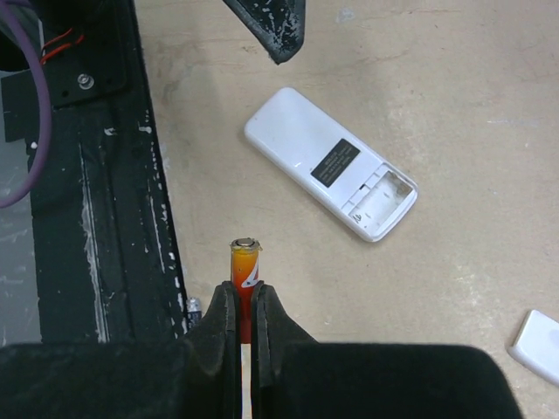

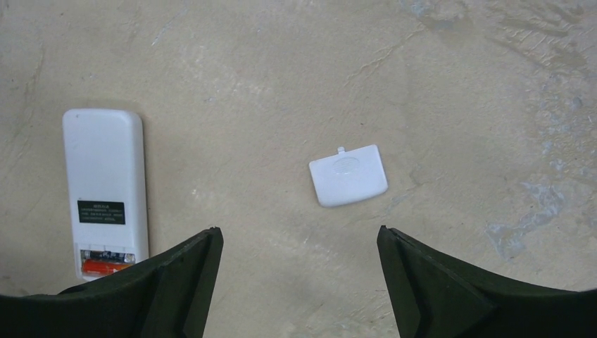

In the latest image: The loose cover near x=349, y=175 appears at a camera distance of 211 millimeters.
